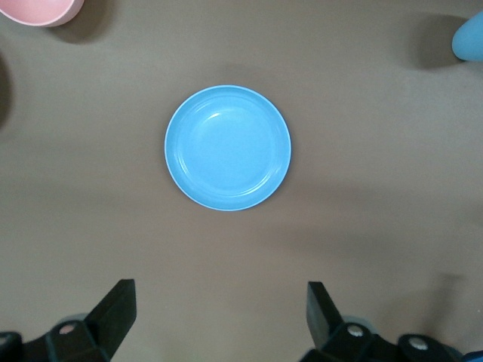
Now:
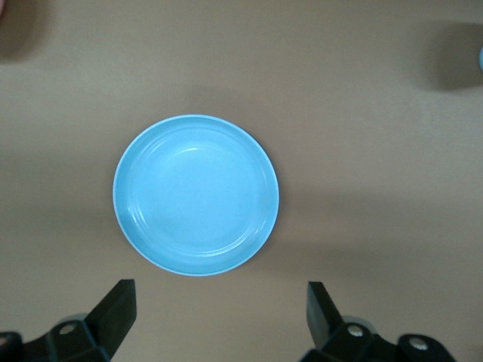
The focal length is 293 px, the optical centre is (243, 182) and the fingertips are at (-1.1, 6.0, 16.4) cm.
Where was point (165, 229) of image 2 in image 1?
[202, 176]
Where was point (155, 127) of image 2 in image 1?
[197, 95]
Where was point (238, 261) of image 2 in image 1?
[258, 200]
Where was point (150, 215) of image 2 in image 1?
[191, 164]
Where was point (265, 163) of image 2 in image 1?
[281, 123]
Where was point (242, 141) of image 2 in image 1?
[264, 107]
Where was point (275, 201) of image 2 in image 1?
[288, 153]
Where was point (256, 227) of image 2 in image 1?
[272, 174]
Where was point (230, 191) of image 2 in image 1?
[253, 146]
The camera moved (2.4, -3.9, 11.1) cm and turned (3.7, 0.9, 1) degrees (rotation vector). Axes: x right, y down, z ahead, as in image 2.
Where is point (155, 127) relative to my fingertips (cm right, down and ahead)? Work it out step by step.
In image 1: (197, 95)
Lens distortion: small
With the camera's turn undone = (197, 95) rotated by (-3.7, -0.9, -1) degrees = (192, 116)
Shift in x = 192 − 155 = 37 px
Pixels from centre = 192 − 243 = -51 px
Depth = (focal length × move right − pixels from centre × move ahead) ÷ shift = (293 × 2.4 − (-51) × 11.1) ÷ 37 = (703.2 − (-566.1)) ÷ 37 = 1269.3 ÷ 37 = 34.3 cm
Right of the camera = (x − centre x) × depth ÷ focal length = (155 − 243) × 34.3 ÷ 293 = -10.3 cm
Down from the camera = (y − centre y) × depth ÷ focal length = (127 − 182) × 34.3 ÷ 293 = -6.4 cm
Offset = (right, down, depth) − fingertips = (-10.3, -6.4, 34.3) − (-1.1, 6.0, 16.4) = (-9.2, -12.4, 17.9) cm
If I closed now, would that point be between the fingertips? no
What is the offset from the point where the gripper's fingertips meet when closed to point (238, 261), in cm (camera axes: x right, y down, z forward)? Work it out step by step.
In image 1: (258, 200)
Lens distortion: small
With the camera's turn undone = (258, 200) rotated by (-3.7, -0.9, -1) degrees = (254, 219)
Shift in y = 219 − 261 = -42 px
Pixels from centre = 219 − 182 = 37 px
Depth = (focal length × move down − pixels from centre × move ahead) ÷ shift = (293 × (-3.9) − 37 × 11.1) ÷ (-42) = (-1142.7 − 410.7) ÷ (-42) = -1553.4 ÷ (-42) = 37.0 cm
Right of the camera = (x − centre x) × depth ÷ focal length = (238 − 243) × 37.0 ÷ 293 = -0.6 cm
Down from the camera = (y − centre y) × depth ÷ focal length = (261 − 182) × 37.0 ÷ 293 = 10.0 cm
Offset = (right, down, depth) − fingertips = (-0.6, 10.0, 37.0) − (-1.1, 6.0, 16.4) = (0.5, 4.0, 20.6) cm
If I closed now, would that point be between the fingertips? no
